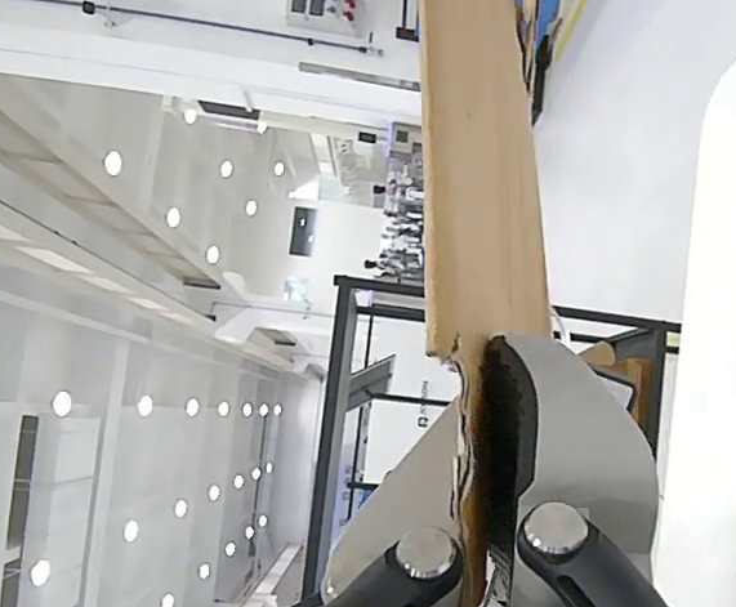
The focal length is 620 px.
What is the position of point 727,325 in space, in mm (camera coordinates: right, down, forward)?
(287, 16, 466)

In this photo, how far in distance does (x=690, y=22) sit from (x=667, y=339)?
153.4 centimetres

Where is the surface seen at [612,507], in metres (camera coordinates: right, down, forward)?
(0.035, 0.031, 0.087)

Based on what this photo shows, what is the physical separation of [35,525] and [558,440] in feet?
17.373

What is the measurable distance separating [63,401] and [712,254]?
518.8 centimetres

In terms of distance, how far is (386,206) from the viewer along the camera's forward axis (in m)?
5.533

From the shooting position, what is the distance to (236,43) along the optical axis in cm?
320.5

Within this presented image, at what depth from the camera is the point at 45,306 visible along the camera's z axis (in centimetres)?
474.3

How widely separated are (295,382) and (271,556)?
5.523ft

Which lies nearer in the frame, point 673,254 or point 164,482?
point 673,254

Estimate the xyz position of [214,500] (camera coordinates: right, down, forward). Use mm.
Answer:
(-1488, 1863, 6036)

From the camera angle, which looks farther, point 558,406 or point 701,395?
point 701,395

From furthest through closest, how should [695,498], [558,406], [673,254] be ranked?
[673,254], [695,498], [558,406]

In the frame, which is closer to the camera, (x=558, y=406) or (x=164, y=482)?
(x=558, y=406)

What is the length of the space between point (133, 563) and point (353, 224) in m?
3.476

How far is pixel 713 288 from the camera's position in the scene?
0.498 meters

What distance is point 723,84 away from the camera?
534 mm

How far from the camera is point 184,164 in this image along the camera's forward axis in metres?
5.846

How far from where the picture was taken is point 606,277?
2.771 meters

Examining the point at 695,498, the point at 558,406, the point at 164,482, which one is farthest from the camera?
the point at 164,482

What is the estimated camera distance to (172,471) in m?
6.010

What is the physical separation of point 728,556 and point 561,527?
17.21 inches

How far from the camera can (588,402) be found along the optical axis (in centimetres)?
10.1
